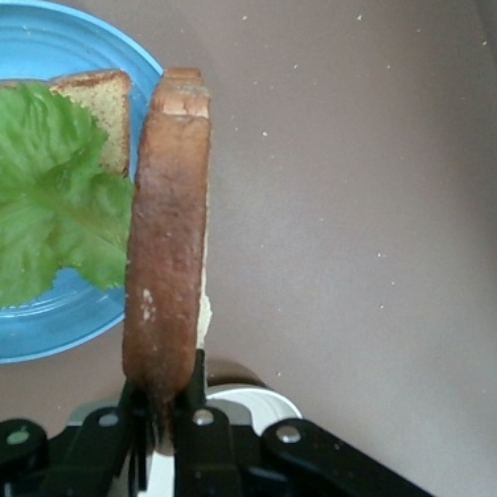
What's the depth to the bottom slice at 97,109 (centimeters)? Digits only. 27.2
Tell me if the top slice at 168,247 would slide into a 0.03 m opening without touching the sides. yes
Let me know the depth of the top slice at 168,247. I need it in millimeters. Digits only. 115
